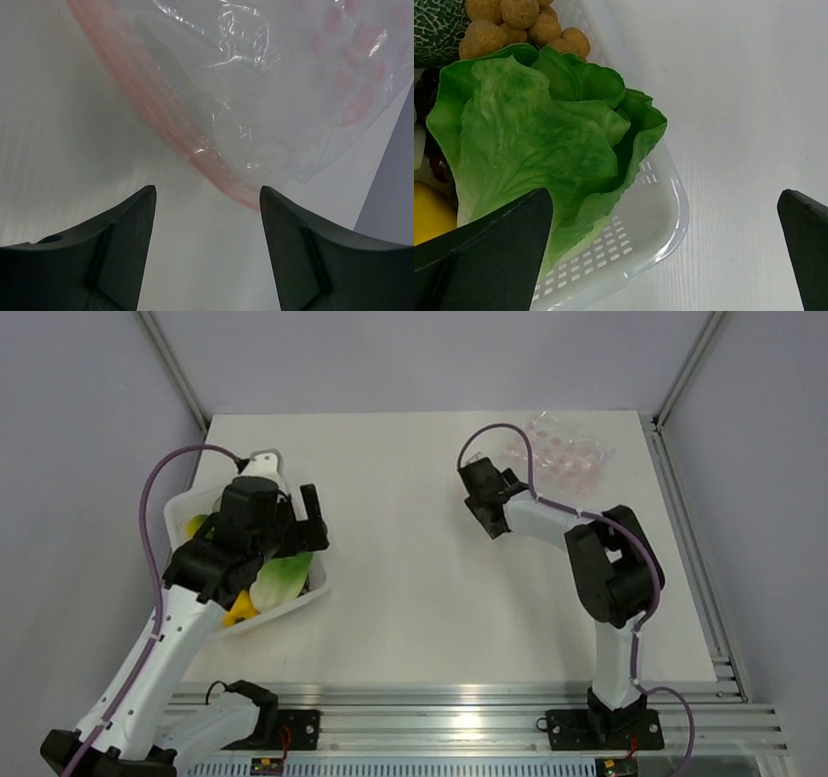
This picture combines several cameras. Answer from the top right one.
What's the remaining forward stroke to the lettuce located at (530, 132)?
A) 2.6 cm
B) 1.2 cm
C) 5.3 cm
C)

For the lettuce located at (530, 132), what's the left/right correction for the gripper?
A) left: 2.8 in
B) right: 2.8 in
A)

